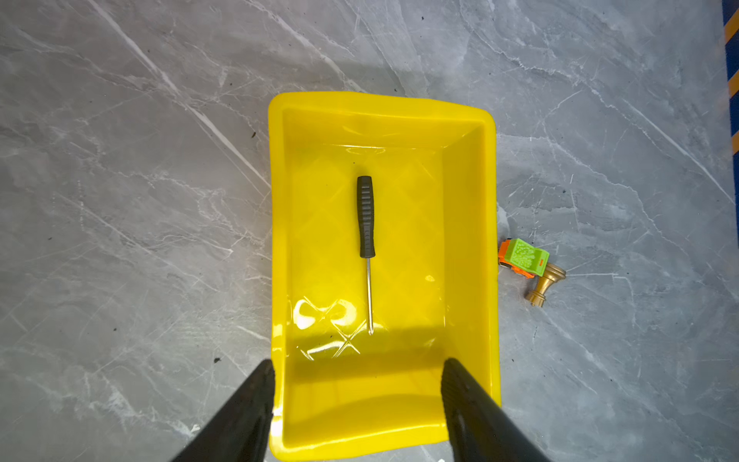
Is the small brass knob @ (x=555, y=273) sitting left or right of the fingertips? Right for the small brass knob @ (x=555, y=273).
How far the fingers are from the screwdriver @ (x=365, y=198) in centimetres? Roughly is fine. About 17 centimetres from the screwdriver @ (x=365, y=198).
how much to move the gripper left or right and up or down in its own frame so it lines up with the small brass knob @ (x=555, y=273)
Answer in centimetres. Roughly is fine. Move the gripper 21 centimetres right and 8 centimetres down.
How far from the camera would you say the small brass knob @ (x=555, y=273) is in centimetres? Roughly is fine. Estimated at 28 centimetres.
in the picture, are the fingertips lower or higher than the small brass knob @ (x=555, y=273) The fingertips are lower in the picture.
